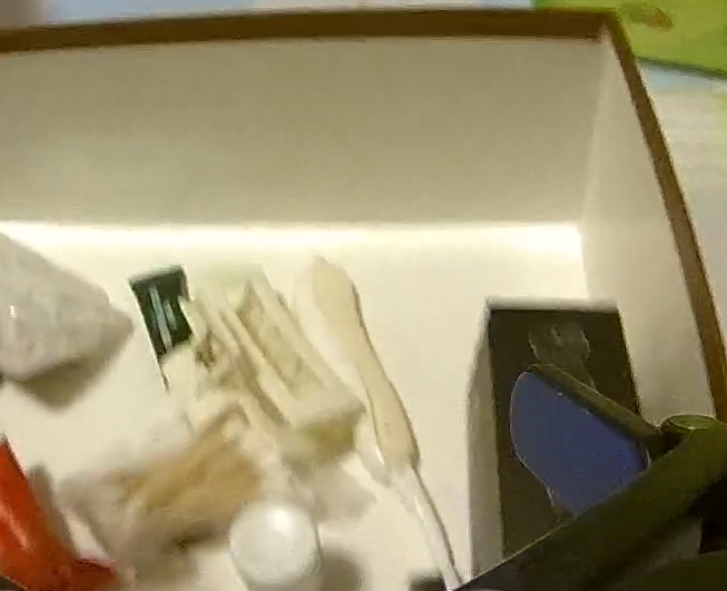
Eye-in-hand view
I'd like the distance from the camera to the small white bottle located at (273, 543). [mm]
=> around 248 millimetres
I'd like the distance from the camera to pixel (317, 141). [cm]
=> around 35 centimetres
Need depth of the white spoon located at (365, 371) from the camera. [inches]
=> around 13 inches
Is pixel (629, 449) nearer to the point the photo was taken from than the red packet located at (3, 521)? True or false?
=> true
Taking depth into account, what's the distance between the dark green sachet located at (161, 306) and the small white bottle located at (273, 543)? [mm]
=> around 143 millimetres
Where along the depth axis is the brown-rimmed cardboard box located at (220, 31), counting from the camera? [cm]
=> around 31 centimetres
